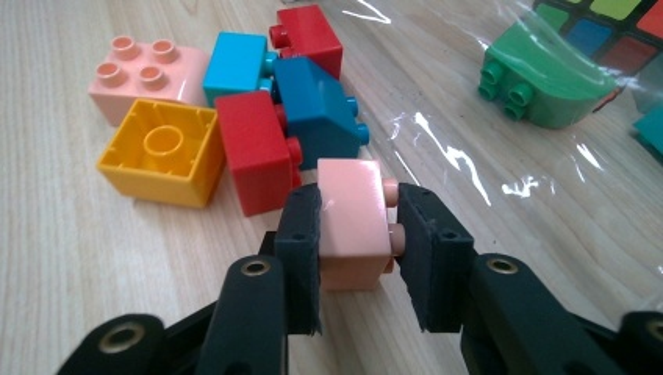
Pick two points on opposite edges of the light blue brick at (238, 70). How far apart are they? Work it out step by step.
True size ≈ 2.2 cm
Opposite edges: (209, 65), (269, 76)
Size in pixels = √((269 − 209)² + (76 − 65)²) = 61 px
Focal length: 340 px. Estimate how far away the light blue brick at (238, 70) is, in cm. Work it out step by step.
Depth = focal length × true size ÷ size in pixels = 340 × 2.2 ÷ 61 = 12.3 cm
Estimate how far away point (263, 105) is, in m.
0.116
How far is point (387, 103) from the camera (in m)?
0.164
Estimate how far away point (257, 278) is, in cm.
6.3
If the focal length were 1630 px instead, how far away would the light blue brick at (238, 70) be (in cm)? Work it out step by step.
Depth = focal length × true size ÷ size in pixels = 1630 × 2.2 ÷ 61 = 58.8 cm
